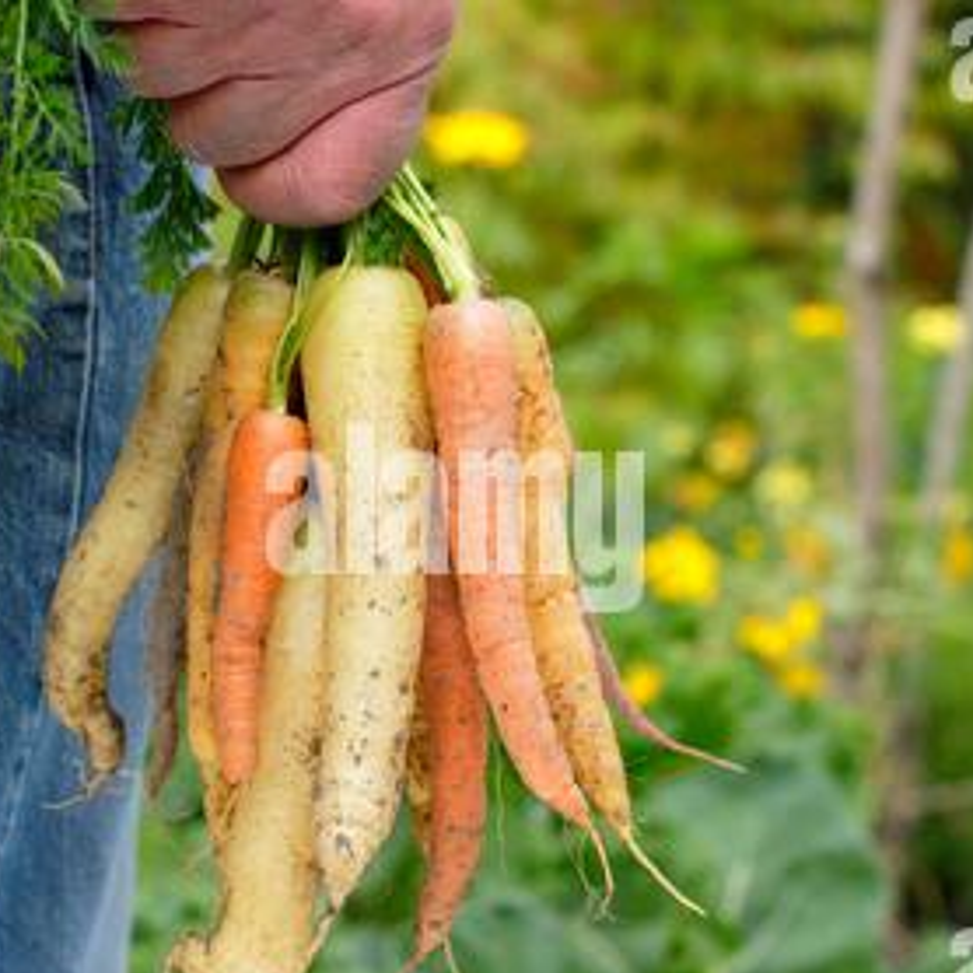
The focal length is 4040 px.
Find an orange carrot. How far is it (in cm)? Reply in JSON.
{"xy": [208, 502], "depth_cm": 108.7}
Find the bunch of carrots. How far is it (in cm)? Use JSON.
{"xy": [348, 586], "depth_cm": 106.4}
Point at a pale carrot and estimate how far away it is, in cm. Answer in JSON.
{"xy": [131, 523], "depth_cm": 109.1}
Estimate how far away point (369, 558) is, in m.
1.059
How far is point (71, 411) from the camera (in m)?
1.144
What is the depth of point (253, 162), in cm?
102.1
